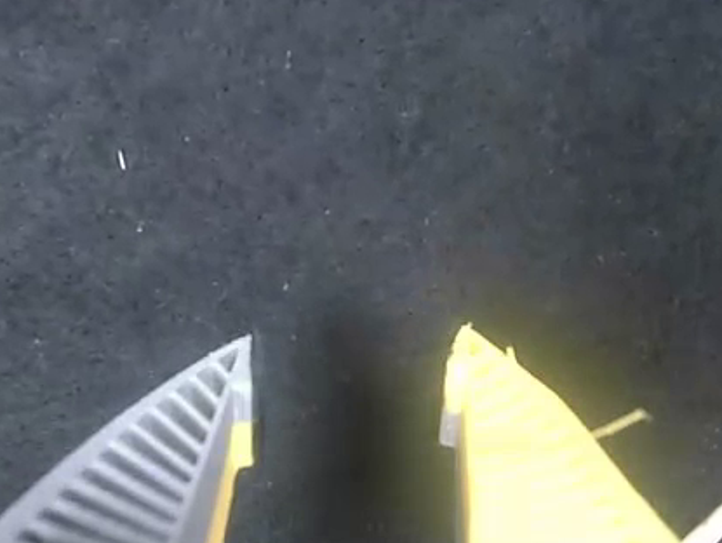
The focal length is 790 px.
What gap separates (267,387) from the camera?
0.15 metres

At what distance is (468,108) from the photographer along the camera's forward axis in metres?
0.15

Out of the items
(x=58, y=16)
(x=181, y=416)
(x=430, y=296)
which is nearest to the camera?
(x=181, y=416)

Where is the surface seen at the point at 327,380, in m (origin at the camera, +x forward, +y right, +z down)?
(0.155, -0.006, 0.021)

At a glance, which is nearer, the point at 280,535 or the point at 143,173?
the point at 143,173

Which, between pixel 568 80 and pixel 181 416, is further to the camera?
pixel 568 80

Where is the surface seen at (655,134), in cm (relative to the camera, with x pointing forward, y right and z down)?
(15.3, 5.6, -2.6)

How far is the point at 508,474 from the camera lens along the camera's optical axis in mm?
103

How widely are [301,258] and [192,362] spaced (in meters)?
0.03

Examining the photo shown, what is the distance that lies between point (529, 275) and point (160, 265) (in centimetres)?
7.1

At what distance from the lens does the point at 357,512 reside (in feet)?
0.53

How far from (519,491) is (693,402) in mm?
85

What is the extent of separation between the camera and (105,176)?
140 millimetres

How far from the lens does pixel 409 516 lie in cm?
16.4

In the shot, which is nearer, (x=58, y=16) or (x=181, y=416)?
(x=181, y=416)

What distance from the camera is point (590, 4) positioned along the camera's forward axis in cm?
14.5

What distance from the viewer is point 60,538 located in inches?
3.46

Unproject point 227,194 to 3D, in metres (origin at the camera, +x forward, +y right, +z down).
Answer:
(0.143, -0.024, -0.014)

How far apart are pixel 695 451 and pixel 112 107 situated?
0.448ft

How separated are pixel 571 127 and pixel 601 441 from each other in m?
0.07

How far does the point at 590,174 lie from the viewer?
153 millimetres

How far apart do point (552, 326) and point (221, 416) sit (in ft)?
0.25

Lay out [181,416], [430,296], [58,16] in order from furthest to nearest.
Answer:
[430,296] > [58,16] > [181,416]
